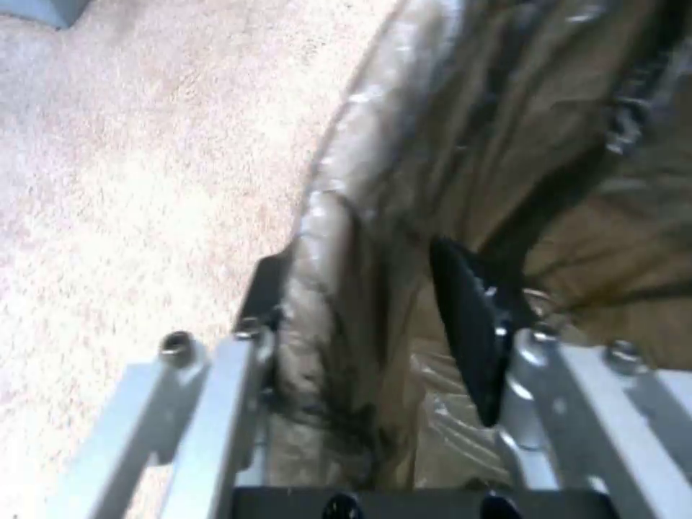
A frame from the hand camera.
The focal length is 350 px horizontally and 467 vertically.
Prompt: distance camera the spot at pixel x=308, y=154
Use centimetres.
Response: 38.3 centimetres

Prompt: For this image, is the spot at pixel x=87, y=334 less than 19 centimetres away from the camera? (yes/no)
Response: no

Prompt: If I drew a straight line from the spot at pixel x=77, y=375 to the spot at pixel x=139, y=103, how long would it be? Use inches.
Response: 9.3 inches

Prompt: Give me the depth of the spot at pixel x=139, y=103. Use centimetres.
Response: 40.9 centimetres

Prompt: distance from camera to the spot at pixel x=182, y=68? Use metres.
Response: 0.423 metres

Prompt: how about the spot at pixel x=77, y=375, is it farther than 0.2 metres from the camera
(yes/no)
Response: yes

